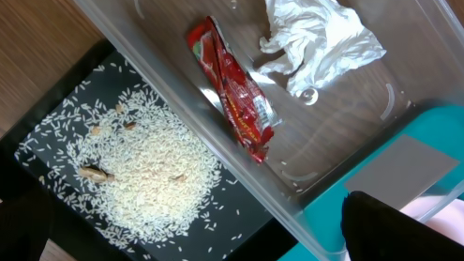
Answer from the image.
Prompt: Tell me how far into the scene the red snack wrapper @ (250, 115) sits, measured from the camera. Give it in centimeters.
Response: about 28.4 cm

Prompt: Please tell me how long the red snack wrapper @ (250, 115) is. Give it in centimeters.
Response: about 12.8 cm

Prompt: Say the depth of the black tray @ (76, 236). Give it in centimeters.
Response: about 32.0 cm

